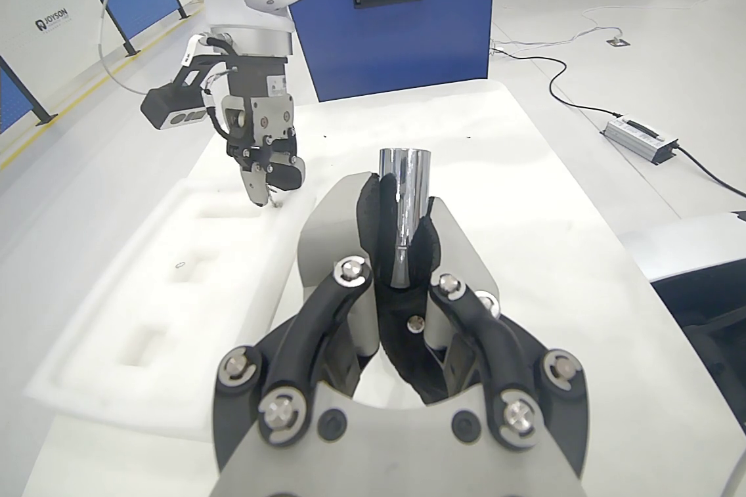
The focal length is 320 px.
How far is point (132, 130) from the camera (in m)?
2.07
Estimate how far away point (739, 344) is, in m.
0.52
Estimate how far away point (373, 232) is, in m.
0.11
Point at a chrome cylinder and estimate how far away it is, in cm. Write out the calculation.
Location: (407, 166)
Endpoints: (398, 287), (405, 148)
Span in pixels = sqrt((405 - 398)**2 + (287 - 148)**2) = 139 px
Real span ~ 5.1 cm
Distance = focal length * real span / span in pixels = 320 * 5.1 / 139 = 11.7 cm
